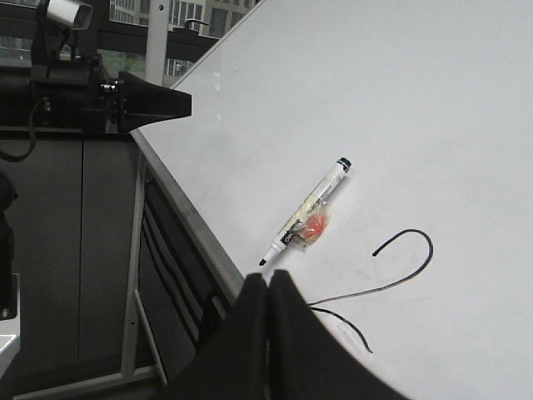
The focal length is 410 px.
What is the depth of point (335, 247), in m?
0.387
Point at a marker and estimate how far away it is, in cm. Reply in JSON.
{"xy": [336, 174], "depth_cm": 41.6}
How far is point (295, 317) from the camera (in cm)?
8.6
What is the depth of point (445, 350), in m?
0.284
